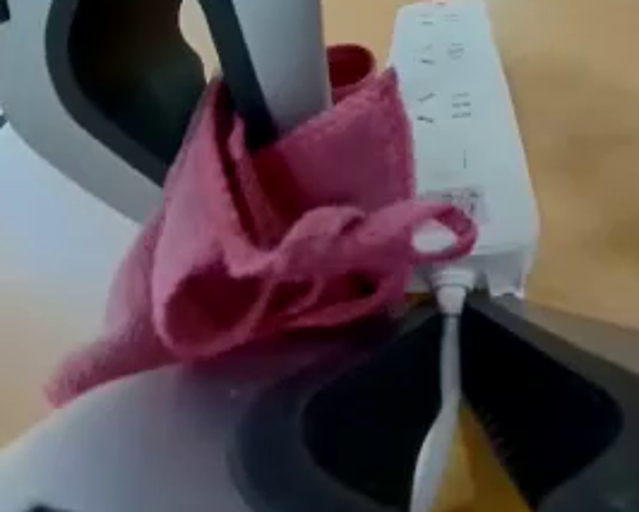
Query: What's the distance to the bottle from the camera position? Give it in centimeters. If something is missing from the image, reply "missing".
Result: missing
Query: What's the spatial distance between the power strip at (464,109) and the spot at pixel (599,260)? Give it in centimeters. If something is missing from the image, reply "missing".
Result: 7.5 cm
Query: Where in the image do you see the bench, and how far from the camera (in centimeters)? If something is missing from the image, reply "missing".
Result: missing
